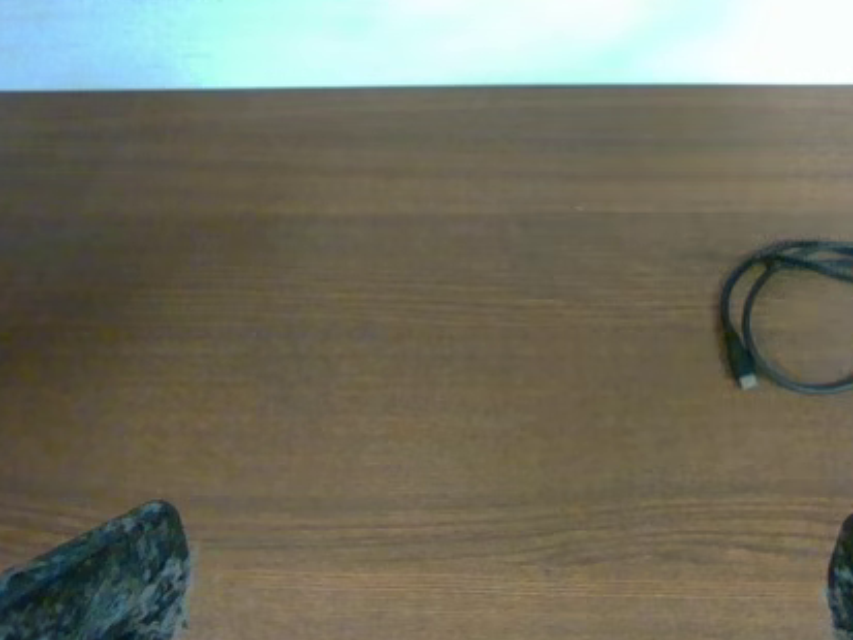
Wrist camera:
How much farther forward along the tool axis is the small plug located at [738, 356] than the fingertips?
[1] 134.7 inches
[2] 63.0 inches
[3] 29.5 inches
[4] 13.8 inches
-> 4
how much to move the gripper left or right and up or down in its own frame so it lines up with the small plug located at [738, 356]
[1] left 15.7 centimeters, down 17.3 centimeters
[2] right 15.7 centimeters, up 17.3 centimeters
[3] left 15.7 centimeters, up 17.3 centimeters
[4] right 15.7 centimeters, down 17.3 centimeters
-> 4
